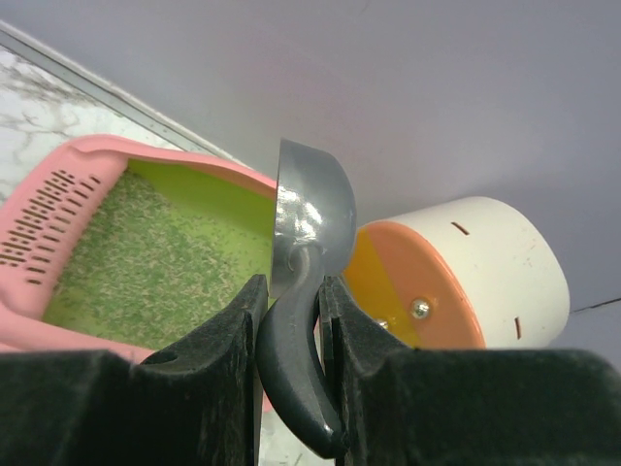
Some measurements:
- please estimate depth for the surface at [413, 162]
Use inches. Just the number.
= 20.2
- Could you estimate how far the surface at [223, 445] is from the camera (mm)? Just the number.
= 66
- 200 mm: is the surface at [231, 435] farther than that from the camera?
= no
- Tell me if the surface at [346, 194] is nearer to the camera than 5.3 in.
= no
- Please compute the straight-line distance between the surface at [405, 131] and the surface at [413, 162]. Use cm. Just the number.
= 5.0
